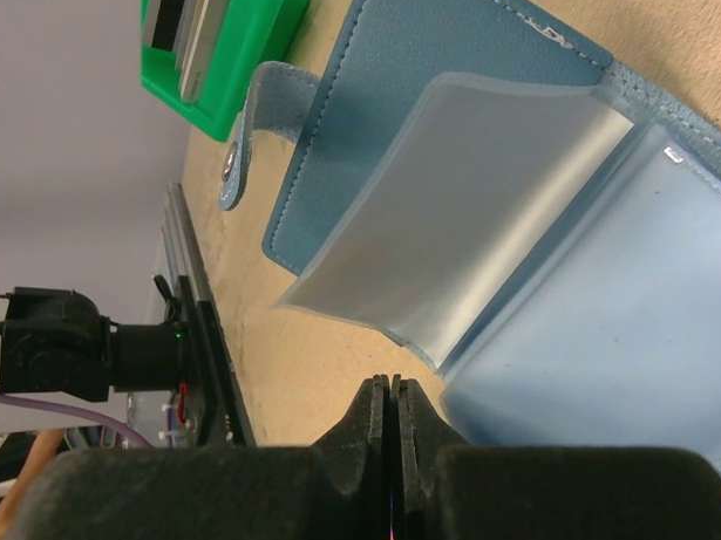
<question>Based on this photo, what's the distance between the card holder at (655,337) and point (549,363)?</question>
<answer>31 mm.</answer>
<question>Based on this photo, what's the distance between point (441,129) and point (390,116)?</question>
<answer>19 mm.</answer>
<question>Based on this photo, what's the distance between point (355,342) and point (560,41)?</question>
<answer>154 mm.</answer>
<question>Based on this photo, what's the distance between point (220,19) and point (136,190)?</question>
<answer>463 mm.</answer>
